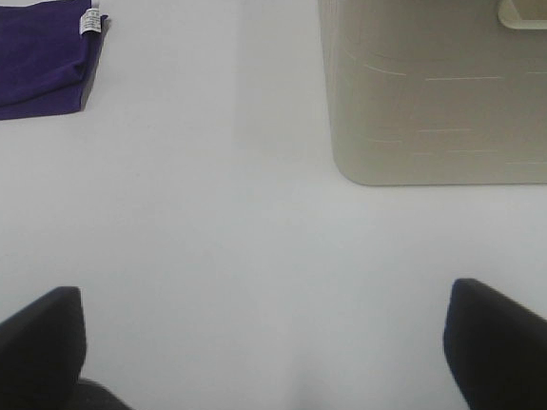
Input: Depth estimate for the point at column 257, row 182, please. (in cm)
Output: approx. 41.2 centimeters
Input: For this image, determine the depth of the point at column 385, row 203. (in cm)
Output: approx. 40.1 centimeters
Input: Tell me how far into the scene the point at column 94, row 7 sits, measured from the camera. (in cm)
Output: approx. 54.5 centimeters
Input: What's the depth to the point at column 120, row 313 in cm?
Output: approx. 34.6 centimeters
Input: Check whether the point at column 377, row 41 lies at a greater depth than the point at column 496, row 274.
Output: no
